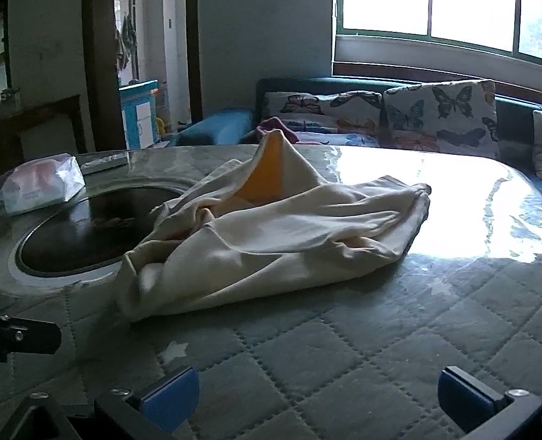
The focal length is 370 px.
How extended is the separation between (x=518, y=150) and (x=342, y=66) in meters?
1.20

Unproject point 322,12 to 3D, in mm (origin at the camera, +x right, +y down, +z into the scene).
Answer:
(249, -1195, 1865)

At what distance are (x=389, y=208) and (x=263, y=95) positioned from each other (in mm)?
1757

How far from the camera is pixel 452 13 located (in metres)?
2.25

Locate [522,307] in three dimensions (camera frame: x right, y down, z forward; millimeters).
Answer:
(198, 63, 238)

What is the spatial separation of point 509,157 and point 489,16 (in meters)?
1.35

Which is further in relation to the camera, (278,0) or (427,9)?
(427,9)

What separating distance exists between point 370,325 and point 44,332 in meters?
0.21

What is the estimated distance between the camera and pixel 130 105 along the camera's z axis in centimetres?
305.4

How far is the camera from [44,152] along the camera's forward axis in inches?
95.91

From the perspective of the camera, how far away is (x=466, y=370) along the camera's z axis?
7.51 inches

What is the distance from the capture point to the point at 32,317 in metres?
0.27

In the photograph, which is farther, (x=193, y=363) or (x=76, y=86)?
(x=76, y=86)

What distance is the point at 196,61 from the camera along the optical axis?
2.10 meters

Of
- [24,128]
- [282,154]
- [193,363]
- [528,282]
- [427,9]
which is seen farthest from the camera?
[427,9]

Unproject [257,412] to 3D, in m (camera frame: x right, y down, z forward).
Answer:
(-0.010, 0.103, 0.181)

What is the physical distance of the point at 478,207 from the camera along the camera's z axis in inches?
16.23

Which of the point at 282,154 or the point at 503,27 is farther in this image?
the point at 503,27

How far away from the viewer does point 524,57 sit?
2208 millimetres

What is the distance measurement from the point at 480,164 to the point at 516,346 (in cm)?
47.3

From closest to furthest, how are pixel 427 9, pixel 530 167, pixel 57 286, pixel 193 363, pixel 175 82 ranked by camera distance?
1. pixel 193 363
2. pixel 57 286
3. pixel 530 167
4. pixel 427 9
5. pixel 175 82

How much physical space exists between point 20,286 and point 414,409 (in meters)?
0.37

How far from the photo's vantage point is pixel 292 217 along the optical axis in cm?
36.3
